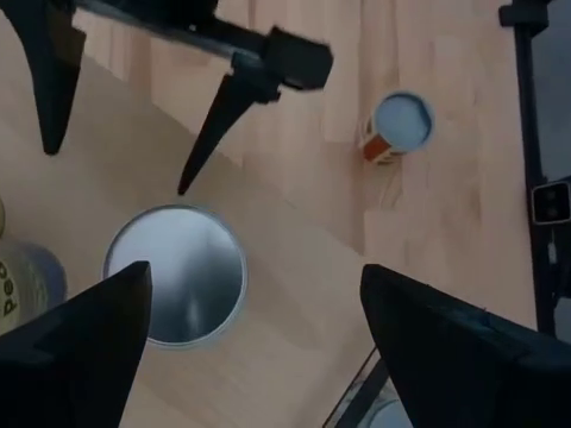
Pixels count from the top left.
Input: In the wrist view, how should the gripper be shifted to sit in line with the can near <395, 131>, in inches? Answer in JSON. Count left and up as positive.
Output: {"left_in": -6.3, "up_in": 0.1}
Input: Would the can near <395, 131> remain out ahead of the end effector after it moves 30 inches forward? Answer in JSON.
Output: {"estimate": false}
